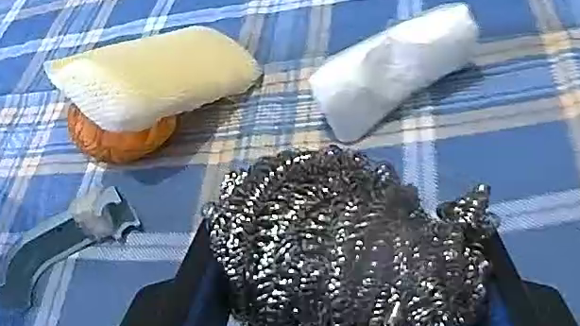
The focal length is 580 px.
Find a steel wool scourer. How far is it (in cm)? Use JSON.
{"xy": [349, 265], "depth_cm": 9.9}
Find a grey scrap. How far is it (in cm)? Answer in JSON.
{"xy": [63, 249], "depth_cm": 22.2}
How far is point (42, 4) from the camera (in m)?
0.395
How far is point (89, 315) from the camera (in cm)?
20.0
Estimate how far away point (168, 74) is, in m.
0.236
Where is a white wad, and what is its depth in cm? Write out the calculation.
Pixel: (393, 55)
Opposite edges: (319, 112), (477, 26)
Apparent size = sqrt((477 - 319)^2 + (112 - 26)^2) = 180 px
Real size ≈ 7.2 cm
Depth = focal length * real size / apparent size = 580 * 7.2 / 180 = 23.2 cm
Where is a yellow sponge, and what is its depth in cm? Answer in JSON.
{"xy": [158, 70], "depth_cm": 23.4}
